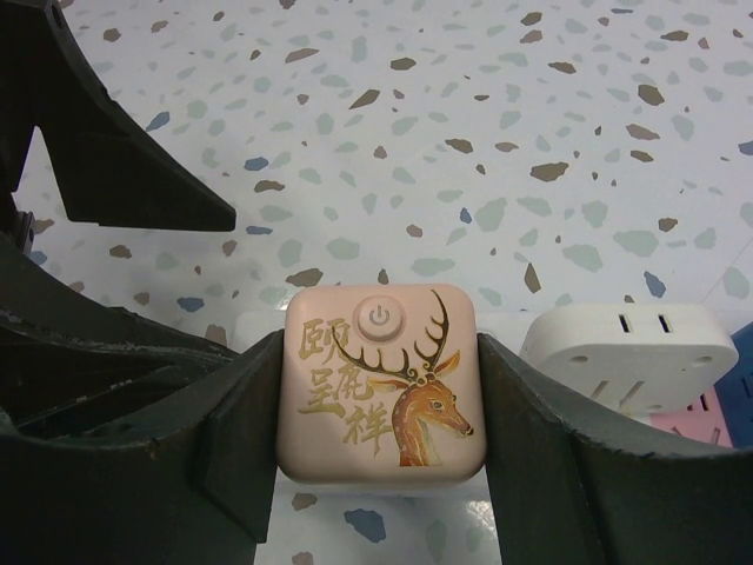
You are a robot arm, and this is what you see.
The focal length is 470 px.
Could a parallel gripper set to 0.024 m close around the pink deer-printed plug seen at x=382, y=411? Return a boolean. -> false
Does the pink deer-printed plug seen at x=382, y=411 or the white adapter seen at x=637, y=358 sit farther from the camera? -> white adapter
